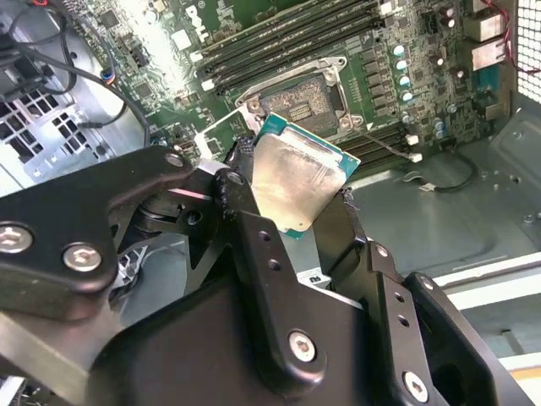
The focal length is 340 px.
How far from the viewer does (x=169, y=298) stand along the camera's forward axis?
0.319m

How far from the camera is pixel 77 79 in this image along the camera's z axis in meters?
0.306

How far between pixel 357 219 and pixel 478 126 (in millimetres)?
250

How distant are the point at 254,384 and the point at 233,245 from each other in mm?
35

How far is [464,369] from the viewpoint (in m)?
0.086

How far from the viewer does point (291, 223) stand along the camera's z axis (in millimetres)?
160

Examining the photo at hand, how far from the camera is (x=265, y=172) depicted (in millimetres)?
143

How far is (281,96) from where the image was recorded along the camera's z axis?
29.4 centimetres

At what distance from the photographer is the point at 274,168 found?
0.142 meters

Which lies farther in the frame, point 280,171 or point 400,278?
point 280,171

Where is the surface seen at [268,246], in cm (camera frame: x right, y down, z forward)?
(0.0, 1.1, 8.4)

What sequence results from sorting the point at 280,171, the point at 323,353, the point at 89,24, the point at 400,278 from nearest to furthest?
1. the point at 323,353
2. the point at 400,278
3. the point at 280,171
4. the point at 89,24

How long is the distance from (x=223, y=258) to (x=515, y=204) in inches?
9.72

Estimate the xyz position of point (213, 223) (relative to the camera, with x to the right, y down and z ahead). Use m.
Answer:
(-0.018, 0.007, 0.109)

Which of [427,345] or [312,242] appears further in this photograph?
[312,242]

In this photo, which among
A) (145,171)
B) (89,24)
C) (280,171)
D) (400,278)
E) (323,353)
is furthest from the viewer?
(89,24)

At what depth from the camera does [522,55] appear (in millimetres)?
235

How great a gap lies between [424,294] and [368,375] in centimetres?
4.4

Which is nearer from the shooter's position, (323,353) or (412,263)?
(323,353)

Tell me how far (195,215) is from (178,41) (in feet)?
0.717

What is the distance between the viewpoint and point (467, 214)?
0.259 meters

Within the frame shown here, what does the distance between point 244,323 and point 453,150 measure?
319 mm

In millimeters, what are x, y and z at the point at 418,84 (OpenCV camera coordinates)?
(130, -102, 289)
